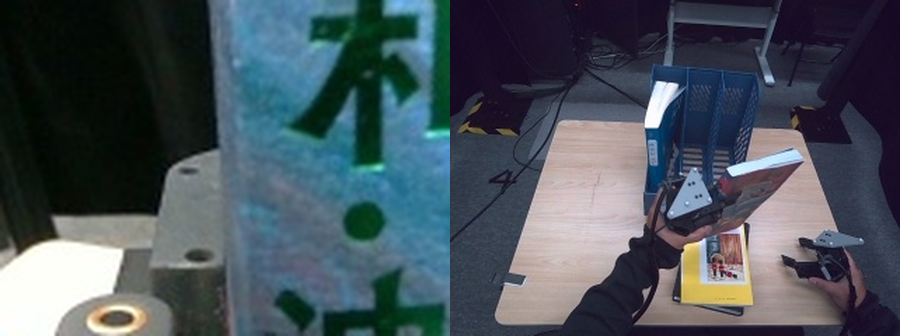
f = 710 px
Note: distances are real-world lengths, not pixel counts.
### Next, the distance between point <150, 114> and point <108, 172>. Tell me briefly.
Straight line: 0.7 feet.

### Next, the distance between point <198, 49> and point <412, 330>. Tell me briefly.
Straight line: 4.1 feet.

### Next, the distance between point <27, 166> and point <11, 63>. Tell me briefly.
Straight line: 0.7 feet.

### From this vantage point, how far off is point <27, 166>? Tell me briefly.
Point <27, 166> sits about 5.2 feet away.

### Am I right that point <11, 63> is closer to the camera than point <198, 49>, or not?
no

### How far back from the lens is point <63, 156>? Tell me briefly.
I'd estimate 5.3 feet.

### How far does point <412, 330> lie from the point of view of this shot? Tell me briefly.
Approximately 0.2 feet.

